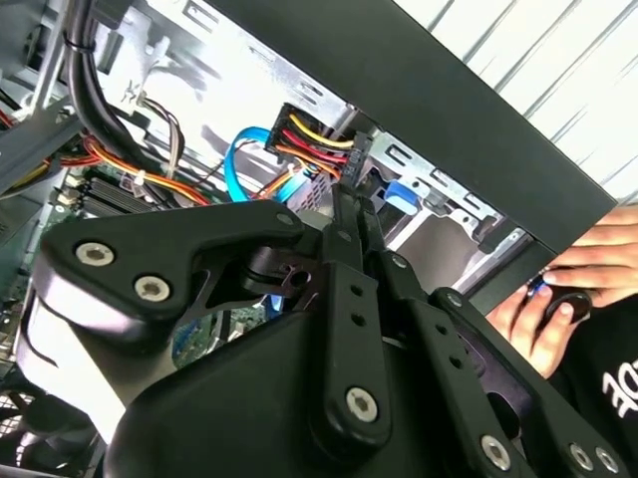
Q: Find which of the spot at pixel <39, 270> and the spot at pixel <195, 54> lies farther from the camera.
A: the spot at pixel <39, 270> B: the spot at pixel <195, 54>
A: B
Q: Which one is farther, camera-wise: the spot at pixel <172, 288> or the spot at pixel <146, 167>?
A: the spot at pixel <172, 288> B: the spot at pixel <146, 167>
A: B
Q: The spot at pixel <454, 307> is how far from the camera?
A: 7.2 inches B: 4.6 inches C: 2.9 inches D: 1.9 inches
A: B
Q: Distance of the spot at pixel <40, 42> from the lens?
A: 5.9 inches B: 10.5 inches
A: B
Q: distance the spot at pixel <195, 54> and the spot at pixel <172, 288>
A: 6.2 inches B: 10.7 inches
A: B
